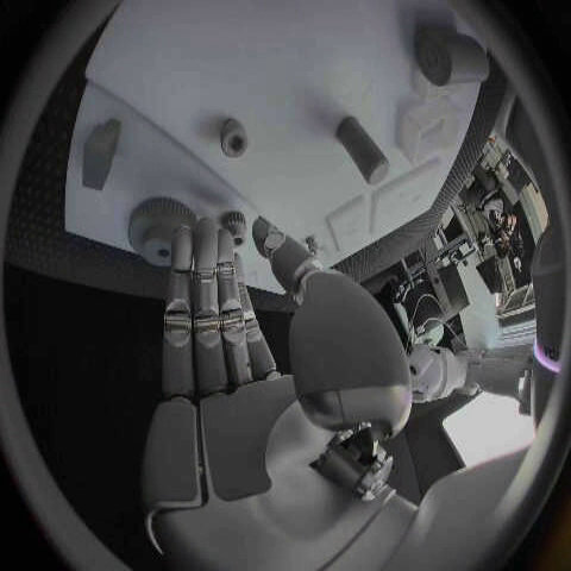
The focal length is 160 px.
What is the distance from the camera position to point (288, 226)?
17.4 cm

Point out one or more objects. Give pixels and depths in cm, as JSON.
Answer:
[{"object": "round grey gear-like disc", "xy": [156, 227], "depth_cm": 9.4}]

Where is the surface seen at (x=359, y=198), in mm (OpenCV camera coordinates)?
(92, -81, 163)

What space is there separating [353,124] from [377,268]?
0.588 meters

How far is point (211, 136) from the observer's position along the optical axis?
0.066 metres

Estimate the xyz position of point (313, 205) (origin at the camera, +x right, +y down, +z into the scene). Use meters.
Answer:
(0.033, -0.065, 0.154)

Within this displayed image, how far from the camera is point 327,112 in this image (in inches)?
2.83

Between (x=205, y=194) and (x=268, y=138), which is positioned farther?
(x=205, y=194)

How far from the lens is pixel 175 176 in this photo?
83 millimetres

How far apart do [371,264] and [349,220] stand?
1.151ft

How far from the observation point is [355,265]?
0.422m

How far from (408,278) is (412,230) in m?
0.862

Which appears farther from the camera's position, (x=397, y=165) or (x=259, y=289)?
(x=259, y=289)

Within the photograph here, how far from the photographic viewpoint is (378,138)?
0.098 m

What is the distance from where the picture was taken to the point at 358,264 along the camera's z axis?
1.383ft

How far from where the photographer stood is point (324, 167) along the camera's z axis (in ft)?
0.364

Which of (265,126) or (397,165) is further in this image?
(397,165)

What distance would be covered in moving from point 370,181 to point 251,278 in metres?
0.215
